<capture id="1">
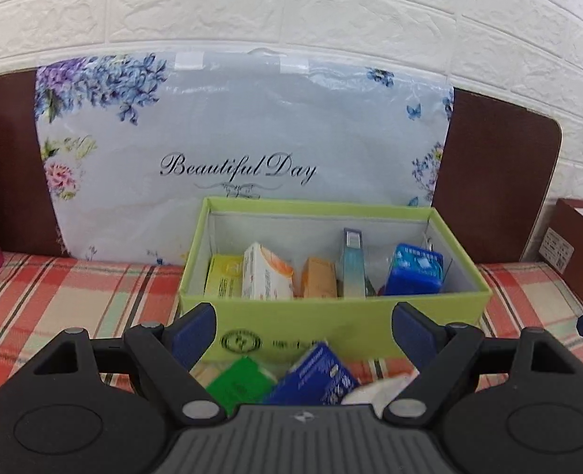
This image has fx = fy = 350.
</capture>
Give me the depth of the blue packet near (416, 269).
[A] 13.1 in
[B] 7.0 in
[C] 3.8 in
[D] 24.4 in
A
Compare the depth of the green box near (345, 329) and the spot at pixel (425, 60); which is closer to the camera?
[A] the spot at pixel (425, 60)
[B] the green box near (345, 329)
B
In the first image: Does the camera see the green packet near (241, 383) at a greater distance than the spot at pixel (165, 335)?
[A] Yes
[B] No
A
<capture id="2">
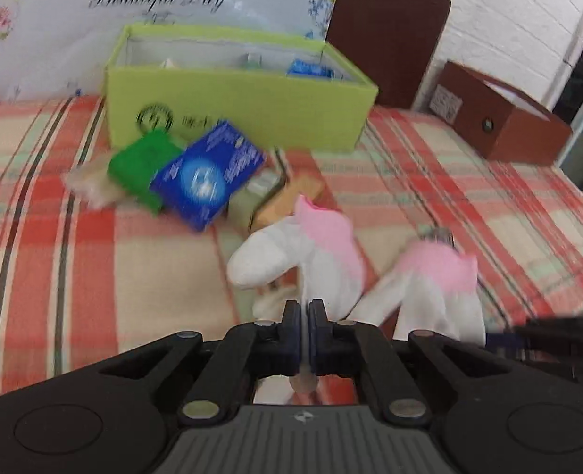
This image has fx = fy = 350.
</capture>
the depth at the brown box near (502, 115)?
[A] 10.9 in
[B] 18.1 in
B
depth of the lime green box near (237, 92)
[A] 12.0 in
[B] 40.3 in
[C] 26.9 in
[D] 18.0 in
A
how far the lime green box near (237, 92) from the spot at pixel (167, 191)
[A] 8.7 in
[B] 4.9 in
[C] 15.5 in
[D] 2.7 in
B
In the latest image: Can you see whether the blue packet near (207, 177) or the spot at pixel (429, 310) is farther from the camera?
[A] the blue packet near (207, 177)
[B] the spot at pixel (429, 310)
A
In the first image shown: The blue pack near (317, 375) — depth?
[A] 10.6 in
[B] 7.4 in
A
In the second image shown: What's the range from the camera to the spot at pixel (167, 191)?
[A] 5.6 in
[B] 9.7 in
B
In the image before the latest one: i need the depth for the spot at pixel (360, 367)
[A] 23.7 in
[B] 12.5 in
B
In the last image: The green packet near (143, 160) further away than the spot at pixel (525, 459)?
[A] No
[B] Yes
B
